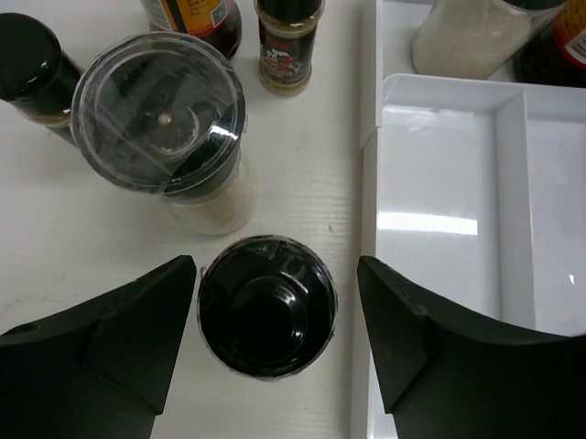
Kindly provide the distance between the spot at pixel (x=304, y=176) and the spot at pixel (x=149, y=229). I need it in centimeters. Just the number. 11.7
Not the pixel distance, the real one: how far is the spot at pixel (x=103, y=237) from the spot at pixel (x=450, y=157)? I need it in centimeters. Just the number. 25.8
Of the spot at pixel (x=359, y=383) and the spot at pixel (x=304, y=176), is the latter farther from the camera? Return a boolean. True
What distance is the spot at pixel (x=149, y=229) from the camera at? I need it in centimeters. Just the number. 25.2
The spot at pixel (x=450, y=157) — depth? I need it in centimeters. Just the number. 26.4
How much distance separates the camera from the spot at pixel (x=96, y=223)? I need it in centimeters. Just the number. 25.1
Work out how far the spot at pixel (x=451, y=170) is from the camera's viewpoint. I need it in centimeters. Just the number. 26.3
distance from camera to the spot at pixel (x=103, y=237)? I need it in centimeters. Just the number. 25.0
